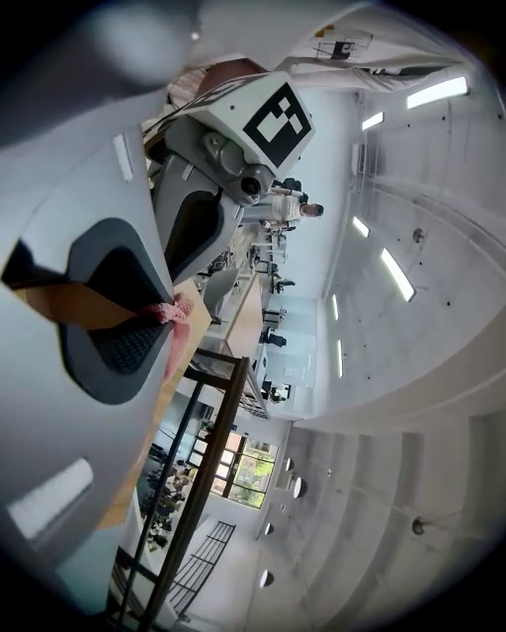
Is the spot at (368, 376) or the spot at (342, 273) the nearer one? Pretty sure it's the spot at (368, 376).
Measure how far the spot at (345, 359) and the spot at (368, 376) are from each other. They're about 139 cm apart.
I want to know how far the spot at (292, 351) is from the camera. Its depth is about 573 cm.
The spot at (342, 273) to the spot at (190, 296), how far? Around 696 cm.
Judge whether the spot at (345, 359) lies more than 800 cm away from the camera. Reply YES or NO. NO
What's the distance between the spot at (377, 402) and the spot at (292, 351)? 472 cm
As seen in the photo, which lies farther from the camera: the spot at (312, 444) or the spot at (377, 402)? The farther one is the spot at (312, 444).
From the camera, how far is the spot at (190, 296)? The spot at (190, 296) sits about 69 cm away.
